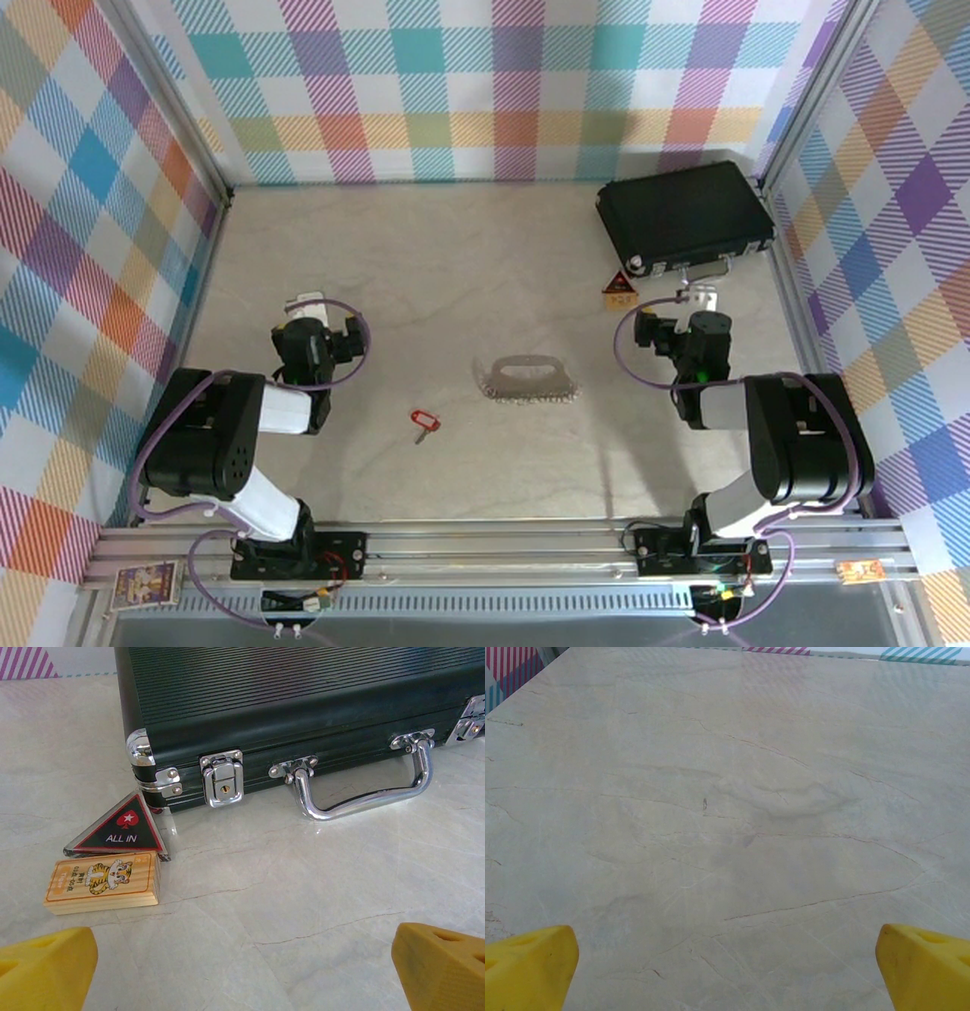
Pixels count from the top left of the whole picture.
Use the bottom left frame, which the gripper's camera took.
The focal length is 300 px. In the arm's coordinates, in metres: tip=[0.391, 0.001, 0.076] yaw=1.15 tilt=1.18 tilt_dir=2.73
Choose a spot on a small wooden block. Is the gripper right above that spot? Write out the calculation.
Small wooden block: pixel (101, 883)
Spot straight below the gripper: (246, 993)
Error right in the image ≈ -0.081 m
Error up in the image ≈ 0.053 m
Image right, in the arm's axes = (cos(yaw), sin(yaw)) = (cos(1.15), sin(1.15)) = (0.408, 0.913)
Image up, in the arm's axes = (-sin(yaw), cos(yaw)) = (-0.913, 0.408)
Move = error right × image right + error up × image up = -0.081 × (0.408, 0.913) + 0.053 × (-0.913, 0.408) = (-0.081, -0.052) m
Goal = tip + move = (0.391, 0.001) + (-0.081, -0.052) = (0.310, -0.051) m
Length of the move = √((-0.081)² + (-0.052)²) = 0.096 m
Lined up (within 0.02 m)? 0.096 ≥ 0.02, so no
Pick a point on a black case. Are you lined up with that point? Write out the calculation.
Black case: pixel (303, 715)
Spot straight below the gripper: (246, 993)
Error right in the image ≈ 0.038 m
Error up in the image ≈ 0.138 m
Image right, in the arm's axes = (cos(yaw), sin(yaw)) = (cos(1.15), sin(1.15)) = (0.408, 0.913)
Image up, in the arm's axes = (-sin(yaw), cos(yaw)) = (-0.913, 0.408)
Move = error right × image right + error up × image up = 0.038 × (0.408, 0.913) + 0.138 × (-0.913, 0.408) = (-0.110, 0.091) m
Goal = tip + move = (0.391, 0.001) + (-0.110, 0.091) = (0.281, 0.092) m
Length of the move = √((-0.110)² + 0.091²) = 0.143 m
Lined up (within 0.02 m)? 0.143 ≥ 0.02, so no
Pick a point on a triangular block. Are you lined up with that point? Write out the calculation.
Triangular block: pixel (119, 830)
Spot straight below the gripper: (246, 993)
Error right in the image ≈ -0.083 m
Error up in the image ≈ 0.097 m
Image right, in the arm's axes = (cos(yaw), sin(yaw)) = (cos(1.15), sin(1.15)) = (0.408, 0.913)
Image up, in the arm's axes = (-sin(yaw), cos(yaw)) = (-0.913, 0.408)
Move = error right × image right + error up × image up = -0.083 × (0.408, 0.913) + 0.097 × (-0.913, 0.408) = (-0.122, -0.036) m
Goal = tip + move = (0.391, 0.001) + (-0.122, -0.036) = (0.269, -0.035) m
Length of the move = √((-0.122)² + (-0.036)²) = 0.127 m
Lined up (within 0.02 m)? 0.127 ≥ 0.02, so no
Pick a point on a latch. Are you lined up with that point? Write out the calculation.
Latch: pixel (221, 779)
Spot straight below the gripper: (246, 993)
Error right in the image ≈ -0.014 m
Error up in the image ≈ 0.114 m
Image right, in the arm's axes = (cos(yaw), sin(yaw)) = (cos(1.15), sin(1.15)) = (0.408, 0.913)
Image up, in the arm's axes = (-sin(yaw), cos(yaw)) = (-0.913, 0.408)
Move = error right × image right + error up × image up = -0.014 × (0.408, 0.913) + 0.114 × (-0.913, 0.408) = (-0.110, 0.034) m
Goal = tip + move = (0.391, 0.001) + (-0.110, 0.034) = (0.281, 0.035) m
Length of the move = √((-0.110)² + 0.034²) = 0.115 m
Lined up (within 0.02 m)? 0.115 ≥ 0.02, so no
